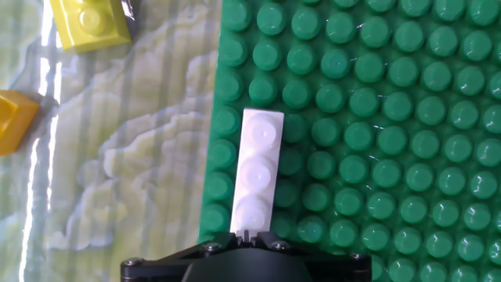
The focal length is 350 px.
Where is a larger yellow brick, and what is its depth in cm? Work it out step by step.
Location: (91, 23)
Edge pixels: (57, 28), (123, 13)
Size in the image = √((123 − 57)² + (28 − 13)²) = 68 px
Real size ≈ 6.4 cm
Depth = focal length × real size ÷ size in the image = 350 × 6.4 ÷ 68 = 32.9 cm
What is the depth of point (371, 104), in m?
0.328
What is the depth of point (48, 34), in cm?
37.5
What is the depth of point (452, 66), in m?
0.336
